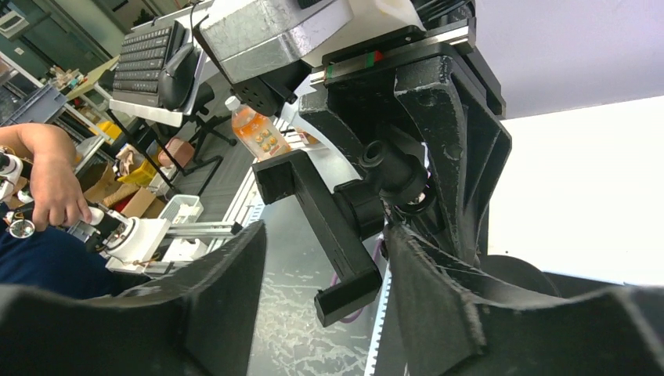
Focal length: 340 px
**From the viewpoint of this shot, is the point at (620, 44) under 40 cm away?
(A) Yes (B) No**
B

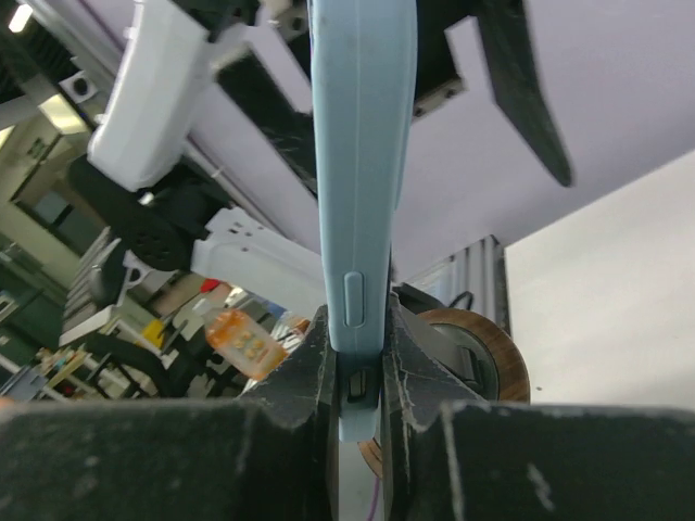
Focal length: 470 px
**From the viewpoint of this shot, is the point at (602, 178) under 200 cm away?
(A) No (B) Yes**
B

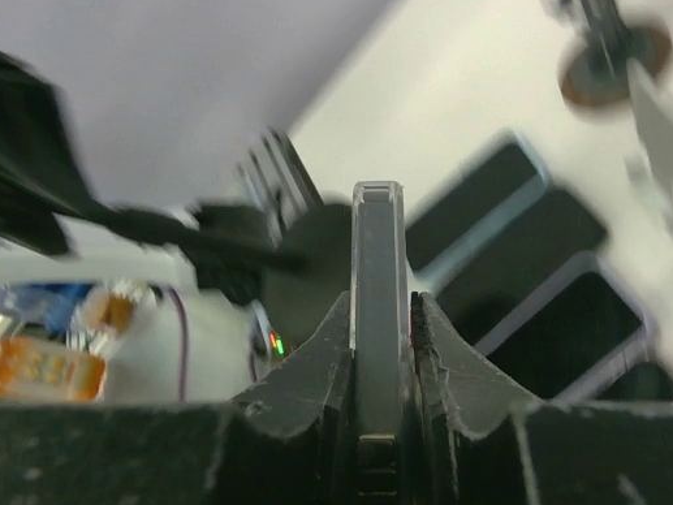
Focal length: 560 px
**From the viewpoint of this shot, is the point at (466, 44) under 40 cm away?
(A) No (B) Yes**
A

